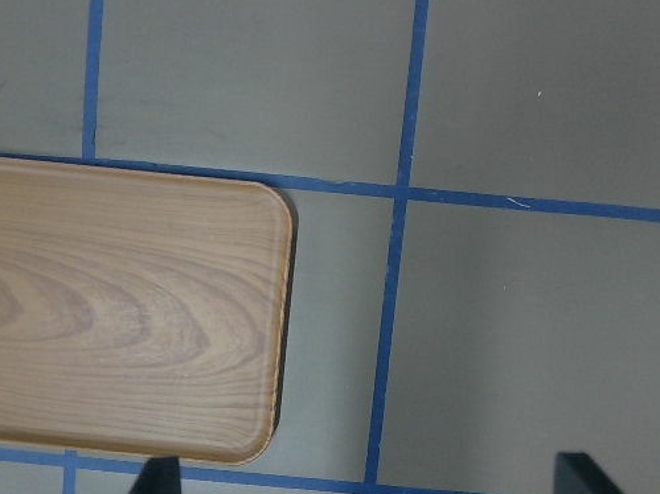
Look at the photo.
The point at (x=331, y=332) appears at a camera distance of 483 millimeters.
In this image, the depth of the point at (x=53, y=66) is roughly 465 millimeters.
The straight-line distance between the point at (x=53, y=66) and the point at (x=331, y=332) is 292 millimeters.
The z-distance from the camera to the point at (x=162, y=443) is 488 millimeters.
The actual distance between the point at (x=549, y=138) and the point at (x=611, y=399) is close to 211 millimeters.
